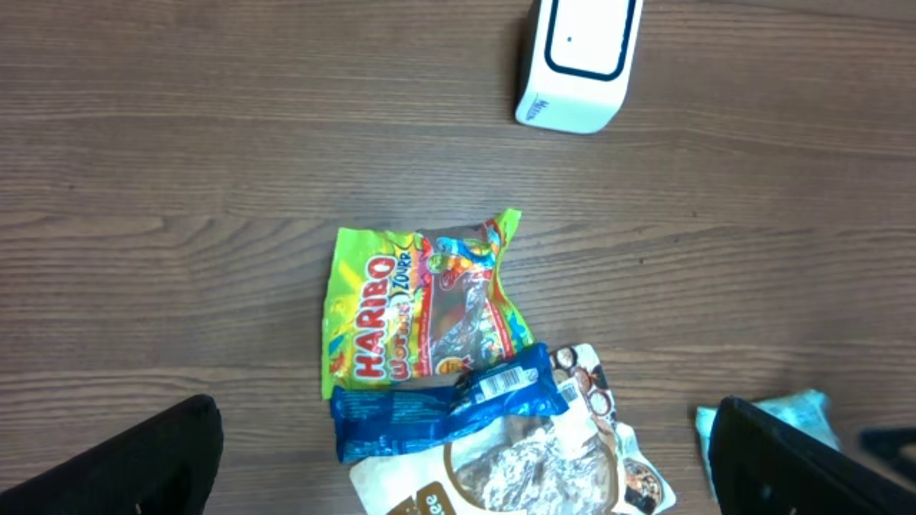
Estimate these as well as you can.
How far is the blue packet at 392,422 from the end of the gripper fingers?
(A) 83.2 cm (B) 28.5 cm (C) 48.7 cm

B

